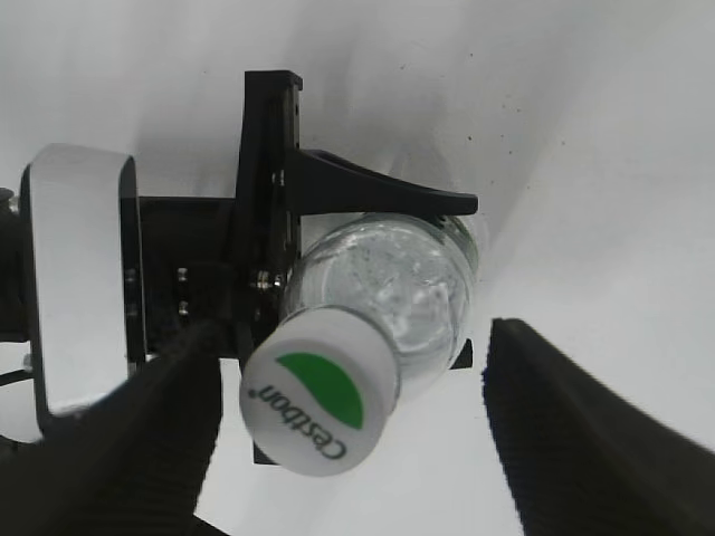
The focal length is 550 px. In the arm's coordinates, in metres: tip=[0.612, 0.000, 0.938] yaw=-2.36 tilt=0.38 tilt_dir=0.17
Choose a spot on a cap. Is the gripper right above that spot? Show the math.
Cap: at (318, 390)
Spot straight below the gripper: (354, 362)
Error right in the image ≈ -0.001 m
Error up in the image ≈ 0.001 m
Image right, in the arm's axes = (cos(yaw), sin(yaw)) = (cos(-2.36), sin(-2.36)) = (-0.710, -0.704)
Image up, in the arm's axes = (-sin(yaw), cos(yaw)) = (0.704, -0.710)
Move = error right × image right + error up × image up = -0.001 × (-0.710, -0.704) + 0.001 × (0.704, -0.710) = (0.001, 0.000) m
New position = tip + move = (0.612, 0.000) + (0.001, 0.000) = (0.613, 0.000) m
Length of the move = √(0.001² + 0.000²) = 0.001 m
Lined up (within 0.02 m)? 0.001 < 0.02, so yes
